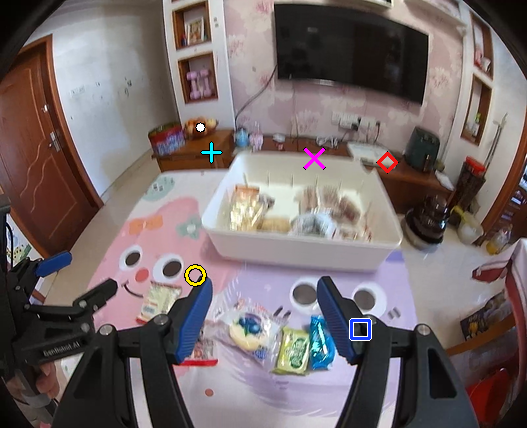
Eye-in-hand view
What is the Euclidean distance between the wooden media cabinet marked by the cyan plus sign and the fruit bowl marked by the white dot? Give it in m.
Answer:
Roughly 0.271 m.
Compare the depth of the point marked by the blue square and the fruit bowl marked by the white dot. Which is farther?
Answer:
The fruit bowl marked by the white dot.
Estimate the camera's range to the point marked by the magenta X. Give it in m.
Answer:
Roughly 0.431 m.
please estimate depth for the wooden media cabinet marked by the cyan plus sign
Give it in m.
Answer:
Roughly 1.120 m.
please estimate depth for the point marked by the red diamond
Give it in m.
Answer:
Roughly 1.111 m.
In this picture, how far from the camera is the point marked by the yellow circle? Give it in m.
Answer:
Roughly 0.340 m.
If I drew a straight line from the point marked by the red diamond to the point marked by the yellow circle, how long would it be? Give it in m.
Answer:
Roughly 1.327 m.
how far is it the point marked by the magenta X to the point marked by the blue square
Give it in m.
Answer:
Roughly 0.421 m.
